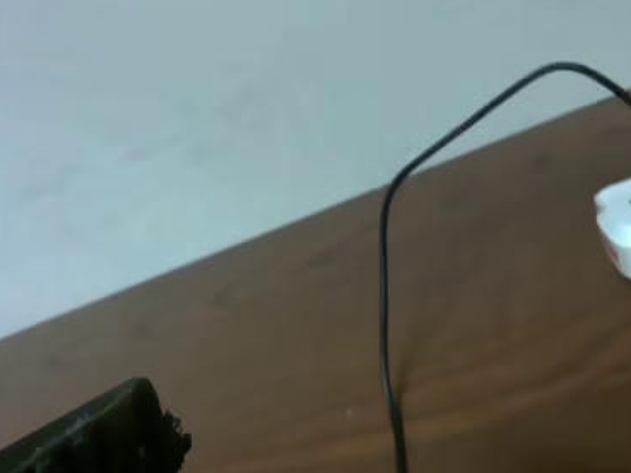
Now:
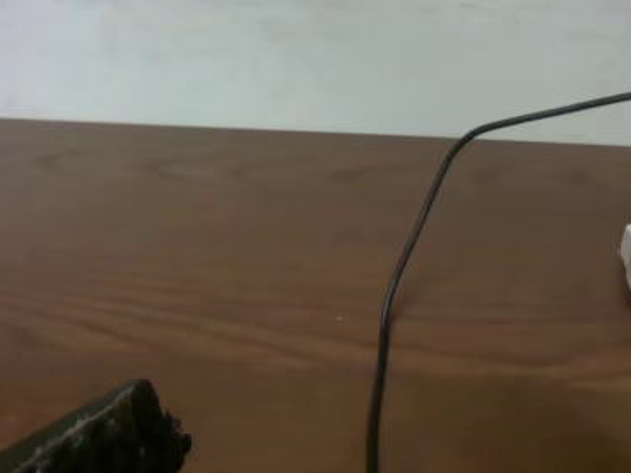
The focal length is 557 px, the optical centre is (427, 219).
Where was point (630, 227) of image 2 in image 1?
[597, 197]
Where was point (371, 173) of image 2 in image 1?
[343, 244]
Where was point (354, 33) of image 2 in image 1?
[274, 120]
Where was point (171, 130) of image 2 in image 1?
[153, 281]
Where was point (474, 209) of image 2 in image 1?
[448, 239]
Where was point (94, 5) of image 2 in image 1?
[36, 201]
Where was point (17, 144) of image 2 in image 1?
[21, 355]
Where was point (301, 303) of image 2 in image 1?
[309, 410]
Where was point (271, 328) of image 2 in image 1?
[287, 450]
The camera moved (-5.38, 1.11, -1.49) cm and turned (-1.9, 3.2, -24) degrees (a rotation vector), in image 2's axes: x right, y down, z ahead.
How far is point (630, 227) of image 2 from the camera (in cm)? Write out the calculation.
Same point in image 1: (597, 197)
Lens distortion: small
Without the rotation = (597, 197) rotated by (1.9, -3.2, 24) degrees = (563, 243)
Shift in x = 563 - 630 = -67 px
Pixels from centre = 563 - 427 = 136 px
Depth = (focal length * move right - pixels from centre * move ahead) / shift = (557 * (-5.38) - 136 * (-1.49)) / (-67) = (-2996.66 - (-202.64)) / (-67) = -2794.02 / (-67) = 41.7 cm
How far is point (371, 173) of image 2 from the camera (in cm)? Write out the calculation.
Same point in image 1: (343, 244)
Lens distortion: small
Without the rotation = (343, 244) rotated by (1.9, -3.2, 24) degrees = (313, 183)
Shift in x = 313 - 371 = -58 px
Pixels from centre = 313 - 427 = -114 px
Depth = (focal length * move right - pixels from centre * move ahead) / shift = (557 * (-5.38) - (-114) * (-1.49)) / (-58) = (-2996.66 - 169.86) / (-58) = -3166.52 / (-58) = 54.6 cm
